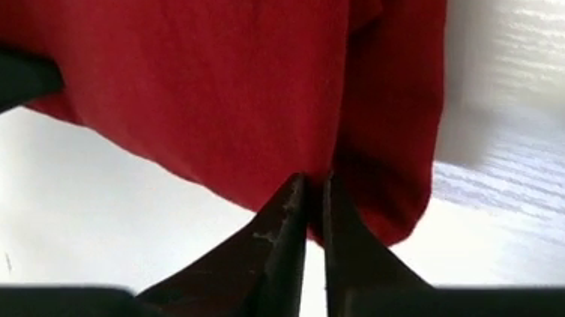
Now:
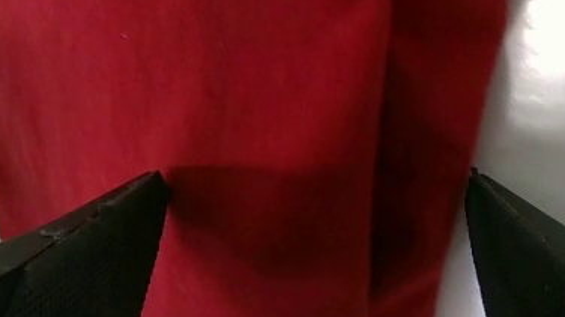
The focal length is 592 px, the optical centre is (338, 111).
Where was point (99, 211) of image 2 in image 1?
on the gripper
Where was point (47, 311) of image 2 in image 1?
on the gripper
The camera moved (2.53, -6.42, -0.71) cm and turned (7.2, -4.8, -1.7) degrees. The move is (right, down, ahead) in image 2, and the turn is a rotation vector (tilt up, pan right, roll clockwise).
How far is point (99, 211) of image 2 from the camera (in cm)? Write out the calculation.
In image 1: it moves with the camera, so can't triangulate
Estimated depth: about 11.6 cm
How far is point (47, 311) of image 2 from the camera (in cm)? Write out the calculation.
In image 1: it moves with the camera, so can't triangulate
Estimated depth: about 9.1 cm
